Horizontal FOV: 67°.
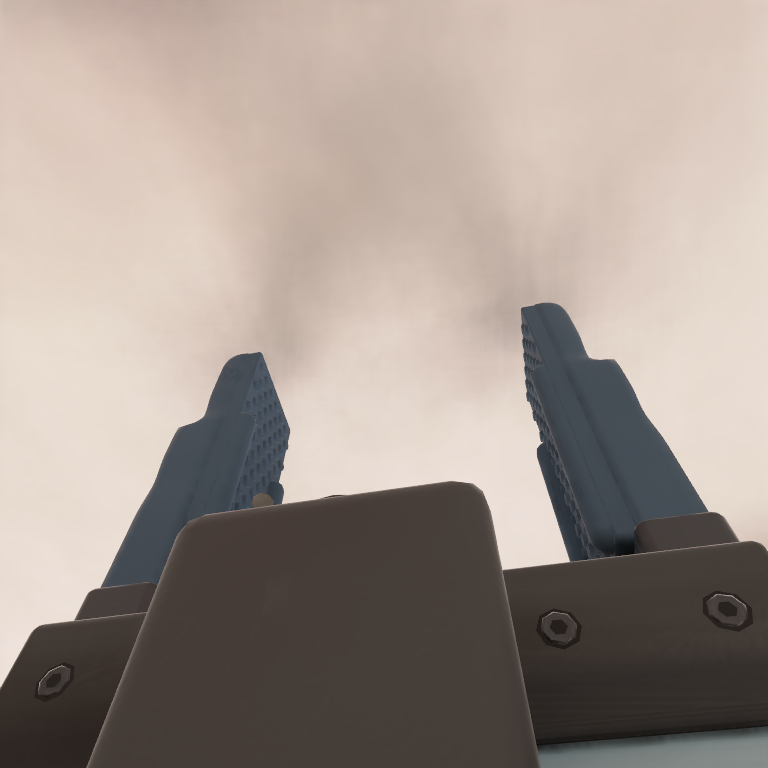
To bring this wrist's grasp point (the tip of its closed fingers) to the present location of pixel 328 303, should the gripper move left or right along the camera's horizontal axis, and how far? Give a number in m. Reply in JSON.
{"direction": "left", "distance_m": 0.019}

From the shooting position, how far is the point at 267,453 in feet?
0.479

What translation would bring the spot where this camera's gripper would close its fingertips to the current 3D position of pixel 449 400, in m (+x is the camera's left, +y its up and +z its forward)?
(-0.017, -0.008, 0.024)

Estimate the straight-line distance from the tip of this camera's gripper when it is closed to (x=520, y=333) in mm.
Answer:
39

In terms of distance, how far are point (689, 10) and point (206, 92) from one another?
0.350ft

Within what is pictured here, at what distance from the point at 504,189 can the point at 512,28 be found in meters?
0.034

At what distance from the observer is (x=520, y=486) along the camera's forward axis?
0.665 feet

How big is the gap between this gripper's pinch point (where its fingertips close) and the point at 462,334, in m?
0.024

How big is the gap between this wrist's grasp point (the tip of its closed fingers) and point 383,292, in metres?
0.023

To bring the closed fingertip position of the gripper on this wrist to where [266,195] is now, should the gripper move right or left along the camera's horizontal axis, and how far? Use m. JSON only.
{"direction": "left", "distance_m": 0.033}

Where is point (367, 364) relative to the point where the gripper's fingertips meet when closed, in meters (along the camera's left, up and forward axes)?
(0.009, 0.003, 0.016)

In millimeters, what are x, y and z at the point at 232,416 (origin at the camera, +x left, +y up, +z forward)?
(34, -7, 131)

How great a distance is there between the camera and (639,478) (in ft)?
0.300

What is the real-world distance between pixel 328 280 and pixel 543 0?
81mm

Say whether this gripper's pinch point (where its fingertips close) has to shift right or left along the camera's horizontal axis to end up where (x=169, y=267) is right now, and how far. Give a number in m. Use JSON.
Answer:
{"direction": "left", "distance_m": 0.062}

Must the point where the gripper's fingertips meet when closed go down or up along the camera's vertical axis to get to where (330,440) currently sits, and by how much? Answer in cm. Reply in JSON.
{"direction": "down", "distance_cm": 2.2}

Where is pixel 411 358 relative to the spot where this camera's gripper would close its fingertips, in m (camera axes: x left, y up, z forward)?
(-0.005, 0.005, 0.015)

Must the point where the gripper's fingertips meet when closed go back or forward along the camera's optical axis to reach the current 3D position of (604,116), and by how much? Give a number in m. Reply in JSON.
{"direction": "back", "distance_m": 0.023}

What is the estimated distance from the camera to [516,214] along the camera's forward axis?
14.8 cm

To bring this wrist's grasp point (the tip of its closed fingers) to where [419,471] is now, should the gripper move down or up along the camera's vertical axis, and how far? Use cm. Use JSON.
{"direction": "down", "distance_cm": 3.3}
